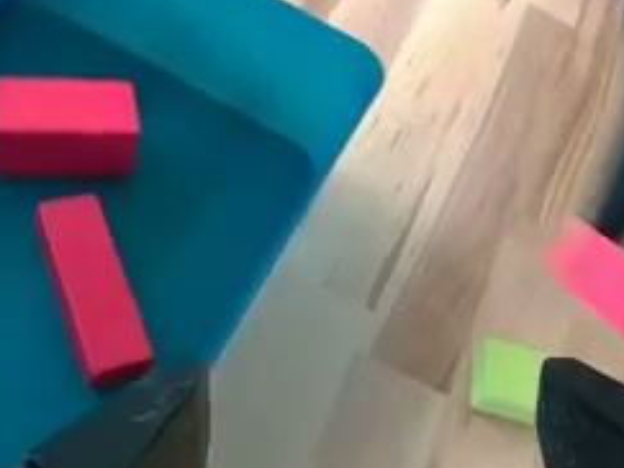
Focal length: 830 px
How far apart are the point at (484, 237) and the point at (78, 333) in real space, point to point, in centimeters?
=> 20.3
Out of the point at (484, 237) and the point at (78, 173), which is closer in?
=> point at (78, 173)
The point at (412, 273) or the point at (78, 333), which one's closer?
=> point at (78, 333)
The point at (234, 279) — depth, in centimeters?
=> 35.7
Guess how far the point at (540, 214) is from the lens. Give it in centimeters.
=> 43.1
